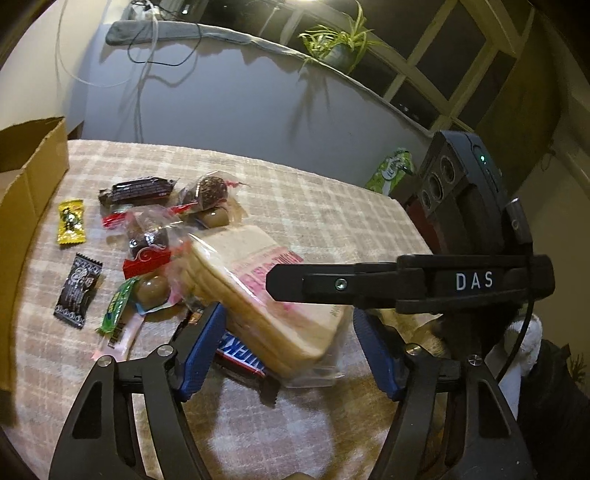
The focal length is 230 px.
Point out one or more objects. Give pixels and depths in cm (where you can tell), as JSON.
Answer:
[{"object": "black wrapper", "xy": [78, 292]}, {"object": "dark chocolate bar", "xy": [138, 190], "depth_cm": 16.3}, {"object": "yellow candy packet", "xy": [71, 226]}]

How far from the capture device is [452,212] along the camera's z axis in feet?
0.375

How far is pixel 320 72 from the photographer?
1.777 feet

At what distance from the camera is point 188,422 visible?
0.301 feet

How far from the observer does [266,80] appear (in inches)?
20.97

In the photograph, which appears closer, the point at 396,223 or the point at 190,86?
the point at 396,223

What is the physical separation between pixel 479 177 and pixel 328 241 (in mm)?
188

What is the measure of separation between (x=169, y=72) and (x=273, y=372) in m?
0.708

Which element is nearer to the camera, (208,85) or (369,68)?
(208,85)

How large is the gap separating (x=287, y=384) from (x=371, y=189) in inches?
36.33

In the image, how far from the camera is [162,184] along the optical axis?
17.9 cm

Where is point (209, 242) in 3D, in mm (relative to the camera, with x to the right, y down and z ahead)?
(-52, -1, 137)

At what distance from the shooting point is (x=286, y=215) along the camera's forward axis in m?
0.261

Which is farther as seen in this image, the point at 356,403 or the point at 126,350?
the point at 356,403

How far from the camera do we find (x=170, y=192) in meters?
0.187

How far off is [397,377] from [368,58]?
5.767 ft

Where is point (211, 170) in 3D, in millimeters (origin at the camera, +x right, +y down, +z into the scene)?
(-100, -92, 259)

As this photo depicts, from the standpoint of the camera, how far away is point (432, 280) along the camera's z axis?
65mm
